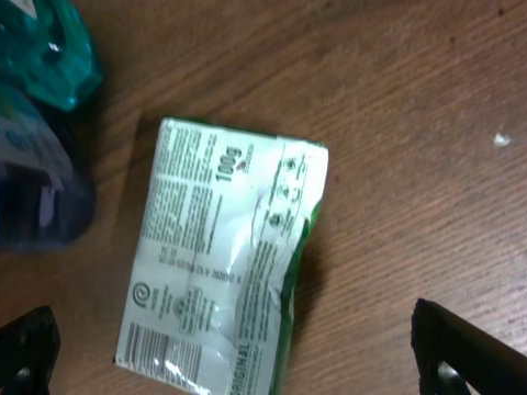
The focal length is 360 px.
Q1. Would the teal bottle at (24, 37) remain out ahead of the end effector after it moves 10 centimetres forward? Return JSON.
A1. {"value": false}

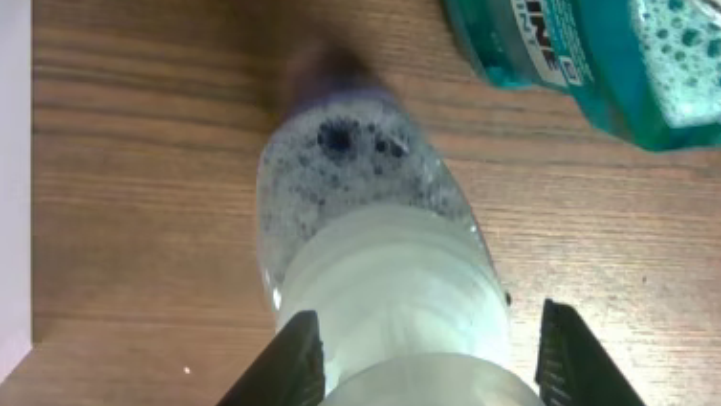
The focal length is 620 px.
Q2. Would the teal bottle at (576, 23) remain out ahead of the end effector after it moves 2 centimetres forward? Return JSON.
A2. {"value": true}

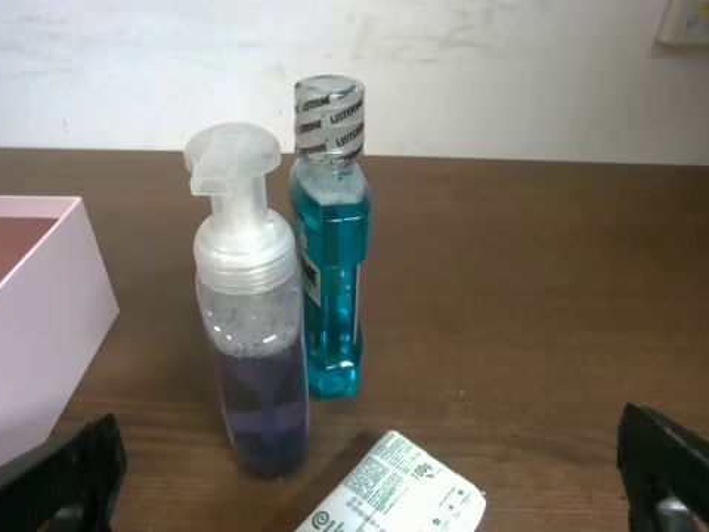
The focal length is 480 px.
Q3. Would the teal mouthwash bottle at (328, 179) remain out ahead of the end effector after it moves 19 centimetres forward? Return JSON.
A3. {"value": false}

